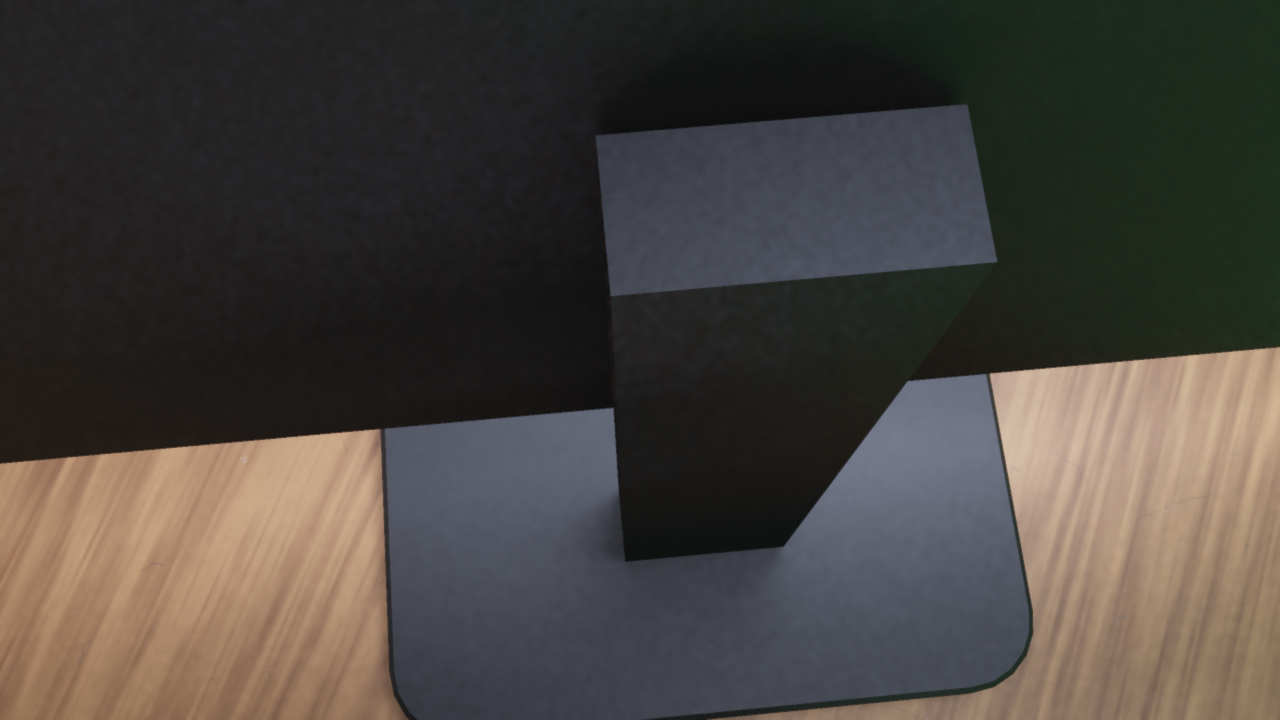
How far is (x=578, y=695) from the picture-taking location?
423mm

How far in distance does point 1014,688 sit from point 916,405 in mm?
102

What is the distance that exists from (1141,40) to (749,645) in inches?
11.43

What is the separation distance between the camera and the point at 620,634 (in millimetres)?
429

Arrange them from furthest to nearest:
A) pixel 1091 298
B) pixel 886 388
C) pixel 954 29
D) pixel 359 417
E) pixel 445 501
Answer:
pixel 445 501, pixel 359 417, pixel 1091 298, pixel 886 388, pixel 954 29

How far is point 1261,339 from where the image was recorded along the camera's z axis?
1.105ft

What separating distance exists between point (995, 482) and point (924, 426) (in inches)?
1.22

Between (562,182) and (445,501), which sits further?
(445,501)

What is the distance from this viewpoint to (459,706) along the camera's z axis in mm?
422

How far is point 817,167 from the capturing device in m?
0.18

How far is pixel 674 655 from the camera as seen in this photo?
1.402ft

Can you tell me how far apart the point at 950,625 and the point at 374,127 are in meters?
0.31

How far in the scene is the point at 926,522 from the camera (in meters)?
0.44

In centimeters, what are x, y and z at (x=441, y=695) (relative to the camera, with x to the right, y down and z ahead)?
(-6.6, 11.2, 42.3)

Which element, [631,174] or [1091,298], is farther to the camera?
[1091,298]

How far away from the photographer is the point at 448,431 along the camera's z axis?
0.45 metres

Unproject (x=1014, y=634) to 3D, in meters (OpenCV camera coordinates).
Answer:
(0.127, 0.093, 0.430)
